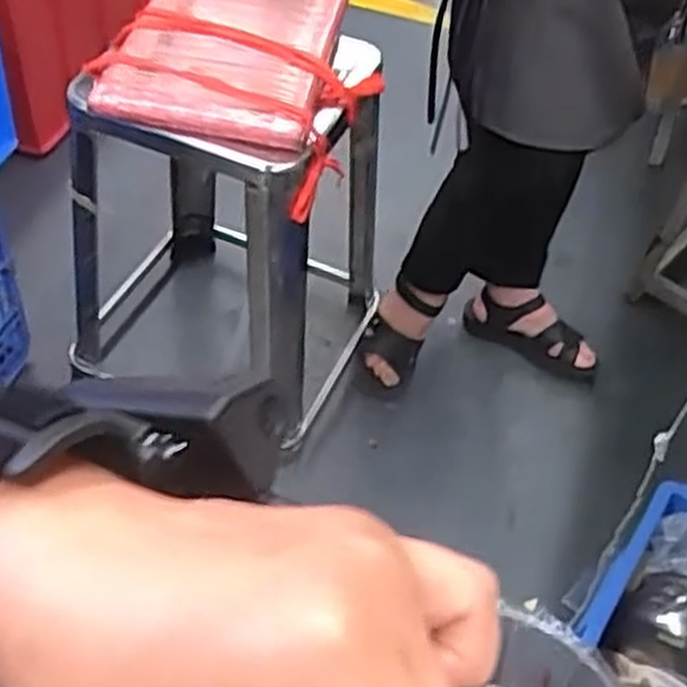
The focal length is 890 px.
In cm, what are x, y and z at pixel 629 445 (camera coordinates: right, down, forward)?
(44.5, 16.2, 138.9)

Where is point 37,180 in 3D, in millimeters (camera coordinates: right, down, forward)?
(-623, -326, 1823)

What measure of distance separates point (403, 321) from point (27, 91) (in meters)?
0.854

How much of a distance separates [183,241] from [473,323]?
0.536 meters

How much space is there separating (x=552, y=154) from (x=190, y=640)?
0.922 metres

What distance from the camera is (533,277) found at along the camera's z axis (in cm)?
138.0

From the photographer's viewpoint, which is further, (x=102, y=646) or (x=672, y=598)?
(x=672, y=598)

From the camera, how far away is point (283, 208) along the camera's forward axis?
1.011 metres

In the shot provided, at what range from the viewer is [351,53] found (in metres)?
1.137

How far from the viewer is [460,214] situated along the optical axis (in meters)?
1.234

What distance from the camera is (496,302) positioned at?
1469 mm

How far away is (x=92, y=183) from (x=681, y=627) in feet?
2.816

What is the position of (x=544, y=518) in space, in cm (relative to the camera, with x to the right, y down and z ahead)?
(32.7, 28.8, 144.2)

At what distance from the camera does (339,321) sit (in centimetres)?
158.0

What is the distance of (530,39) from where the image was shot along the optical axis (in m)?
0.940

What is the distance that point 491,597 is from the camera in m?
0.208

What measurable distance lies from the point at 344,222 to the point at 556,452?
507mm

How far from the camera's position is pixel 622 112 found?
0.962 meters

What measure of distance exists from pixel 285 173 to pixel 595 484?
0.756 meters
